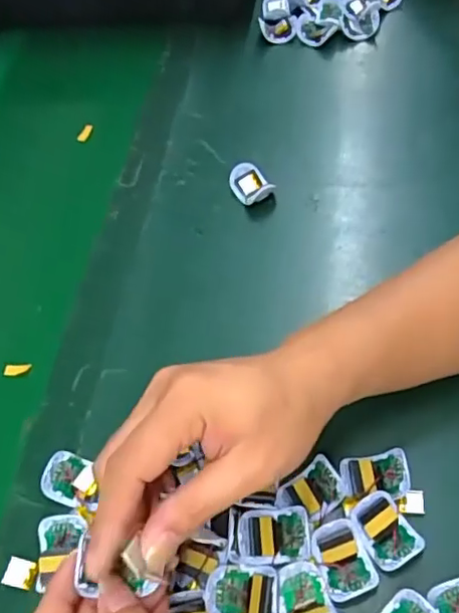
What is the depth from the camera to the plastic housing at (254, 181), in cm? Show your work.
Opposite edges: (234, 167), (265, 200)
True size across the line of sight ≈ 4.1 cm
Apparent size = √((265 - 234)² + (200 - 167)²) = 45 px
Focal length ≈ 580 px
Distance = focal length · true size / apparent size = 580 · 4.1 / 45 = 52.8 cm
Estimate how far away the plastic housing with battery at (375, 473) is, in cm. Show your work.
Opposite edges: (339, 473), (410, 473)
True size across the line of sight ≈ 4.4 cm
Apparent size = 410 - 339 = 71 px
Distance = focal length · true size / apparent size = 580 · 4.4 / 71 = 35.9 cm
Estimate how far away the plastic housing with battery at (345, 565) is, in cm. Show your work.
Opposite edges: (327, 522), (359, 598)
True size across the line of sight ≈ 4.8 cm
Apparent size = √((359 - 327)² + (598 - 522)²) = 82 px
Distance = focal length · true size / apparent size = 580 · 4.8 / 82 = 34.0 cm
